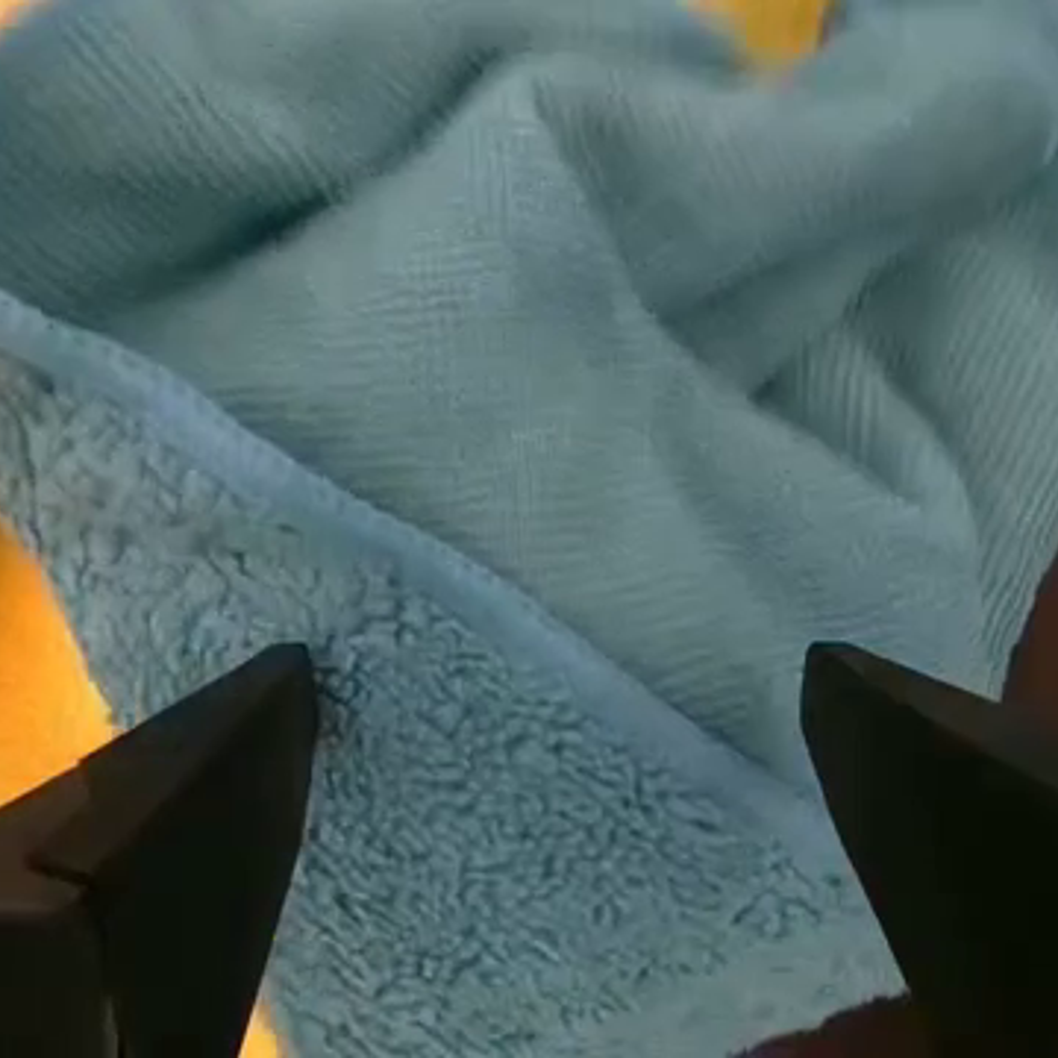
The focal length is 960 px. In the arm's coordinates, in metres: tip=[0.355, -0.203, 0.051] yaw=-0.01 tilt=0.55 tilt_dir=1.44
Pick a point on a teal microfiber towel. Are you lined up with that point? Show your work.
Teal microfiber towel: pixel (545, 362)
Where the gripper would land: (560, 705)
Gap right in the picture: about -0.002 m
Gap up in the picture: about 0.040 m
Picture right, in the arm's axes = (cos(yaw), sin(yaw)) = (cos(-0.01), sin(-0.01)) = (1.000, -0.010)
Picture up, in the arm's axes = (-sin(yaw), cos(yaw)) = (0.010, 1.000)
Move = gap right * picture right + gap up * picture up = -0.002 * (1.000, -0.010) + 0.040 * (0.010, 1.000) = (-0.002, 0.040) m
Target = tip + move = (0.355, -0.203) + (-0.002, 0.040) = (0.353, -0.163) m
Length of the move = sqrt((-0.002)^2 + 0.040^2) = 0.040 m
Lined up (within 0.02 m)? 0.040 >= 0.02, so no
